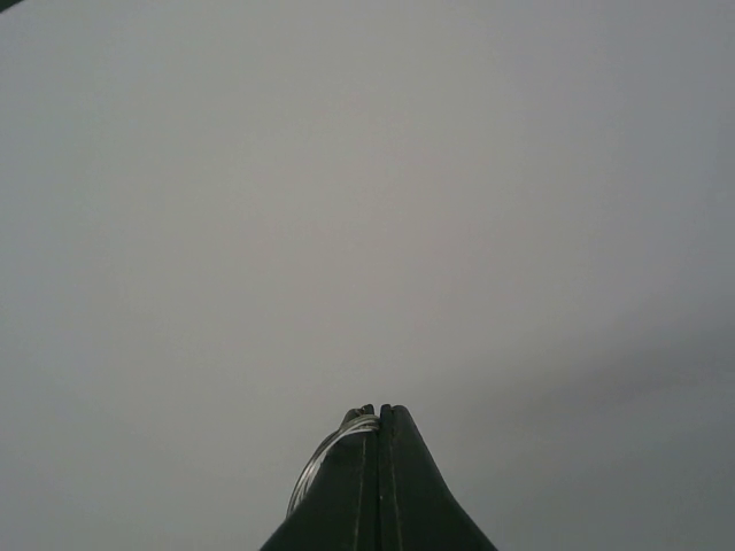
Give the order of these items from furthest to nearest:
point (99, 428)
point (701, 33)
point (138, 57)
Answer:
1. point (99, 428)
2. point (138, 57)
3. point (701, 33)

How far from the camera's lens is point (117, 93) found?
1.216 feet

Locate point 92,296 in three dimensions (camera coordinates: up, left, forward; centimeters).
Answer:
(-1.7, 23.8, 39.2)

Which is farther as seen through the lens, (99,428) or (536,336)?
(99,428)

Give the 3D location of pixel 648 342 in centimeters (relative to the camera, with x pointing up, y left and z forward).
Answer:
(-4.8, -20.9, 32.7)

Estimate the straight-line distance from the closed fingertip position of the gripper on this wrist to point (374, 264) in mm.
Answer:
257

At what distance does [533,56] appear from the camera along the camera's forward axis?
0.319 m

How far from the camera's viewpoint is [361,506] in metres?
0.058

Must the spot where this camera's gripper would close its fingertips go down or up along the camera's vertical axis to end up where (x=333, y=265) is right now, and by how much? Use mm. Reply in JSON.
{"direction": "up", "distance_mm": 42}

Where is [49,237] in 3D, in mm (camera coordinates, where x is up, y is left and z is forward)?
(35, 276, 393)

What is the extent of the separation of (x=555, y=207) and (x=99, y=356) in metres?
0.401

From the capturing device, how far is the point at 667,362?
12.84 inches

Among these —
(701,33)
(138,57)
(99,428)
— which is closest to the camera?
(701,33)

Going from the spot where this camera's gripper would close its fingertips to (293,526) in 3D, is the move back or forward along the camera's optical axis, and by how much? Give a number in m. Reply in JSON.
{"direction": "back", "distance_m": 0.043}

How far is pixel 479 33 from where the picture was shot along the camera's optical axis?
323 mm

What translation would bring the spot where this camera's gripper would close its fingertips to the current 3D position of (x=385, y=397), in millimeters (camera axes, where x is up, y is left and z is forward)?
(-63, -15, 263)

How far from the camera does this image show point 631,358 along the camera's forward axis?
329 mm

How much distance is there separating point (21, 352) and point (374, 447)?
0.464 m

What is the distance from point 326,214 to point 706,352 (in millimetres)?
298

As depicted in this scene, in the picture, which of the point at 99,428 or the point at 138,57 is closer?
the point at 138,57

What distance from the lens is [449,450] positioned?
0.356m

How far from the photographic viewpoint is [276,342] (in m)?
0.368

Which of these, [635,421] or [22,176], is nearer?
[635,421]

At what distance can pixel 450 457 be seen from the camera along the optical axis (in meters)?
0.357

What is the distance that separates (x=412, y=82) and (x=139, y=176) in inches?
9.27

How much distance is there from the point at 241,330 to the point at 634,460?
1.062 ft

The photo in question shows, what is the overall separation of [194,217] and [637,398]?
373 mm
